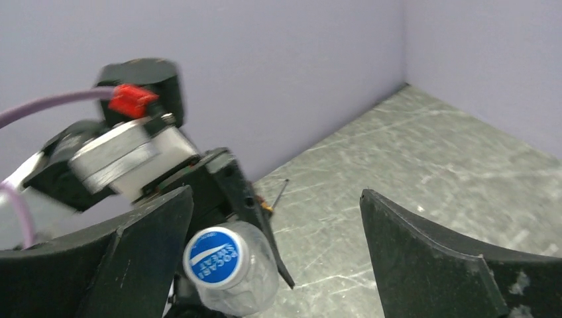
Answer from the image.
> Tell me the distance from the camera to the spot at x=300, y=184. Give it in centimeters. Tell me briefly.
Around 73.8 cm.
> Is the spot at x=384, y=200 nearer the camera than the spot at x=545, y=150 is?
Yes
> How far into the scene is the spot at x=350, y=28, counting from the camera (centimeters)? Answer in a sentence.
The depth is 69.4 cm.
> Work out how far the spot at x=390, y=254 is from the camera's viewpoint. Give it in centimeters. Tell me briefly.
Maybe 10.4 cm.
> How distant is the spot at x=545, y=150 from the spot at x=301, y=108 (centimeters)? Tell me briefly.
Around 53.2 cm.
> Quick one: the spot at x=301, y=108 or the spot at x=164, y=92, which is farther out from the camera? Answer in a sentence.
The spot at x=301, y=108 is deeper.
